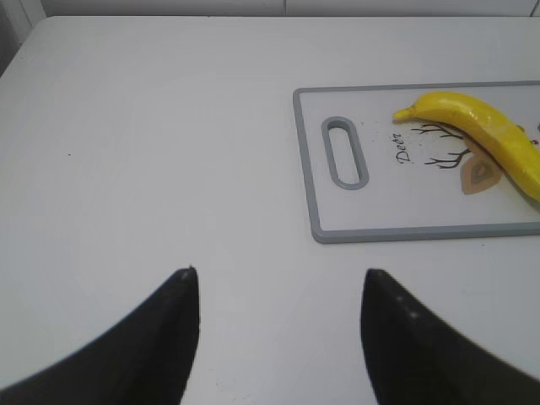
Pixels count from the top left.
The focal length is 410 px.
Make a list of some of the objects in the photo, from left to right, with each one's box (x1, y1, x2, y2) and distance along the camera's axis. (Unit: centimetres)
- gray cutting board: [294, 82, 540, 243]; 43.8 cm
- yellow banana: [393, 92, 540, 201]; 43.6 cm

